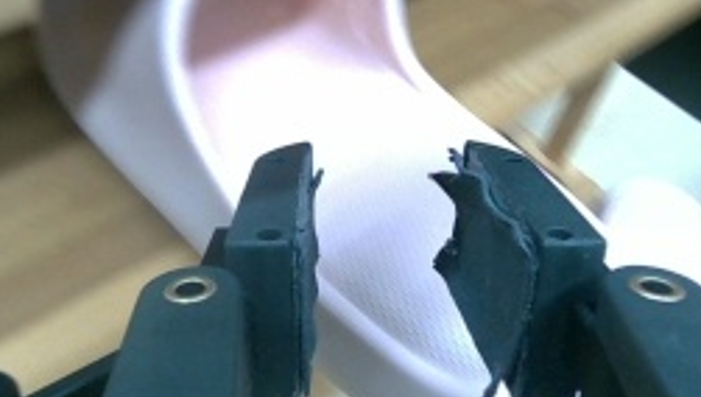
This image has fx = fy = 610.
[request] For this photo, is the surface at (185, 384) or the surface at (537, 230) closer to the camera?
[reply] surface at (185, 384)
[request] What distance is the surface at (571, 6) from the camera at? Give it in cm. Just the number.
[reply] 29.6
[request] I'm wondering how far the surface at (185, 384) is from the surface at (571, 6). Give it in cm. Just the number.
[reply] 28.8
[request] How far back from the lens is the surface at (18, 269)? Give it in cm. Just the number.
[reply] 18.5
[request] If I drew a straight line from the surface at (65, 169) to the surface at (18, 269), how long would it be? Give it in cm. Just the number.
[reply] 4.2
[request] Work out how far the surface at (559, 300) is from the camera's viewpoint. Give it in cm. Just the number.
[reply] 8.5
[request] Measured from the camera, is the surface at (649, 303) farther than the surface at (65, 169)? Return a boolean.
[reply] false
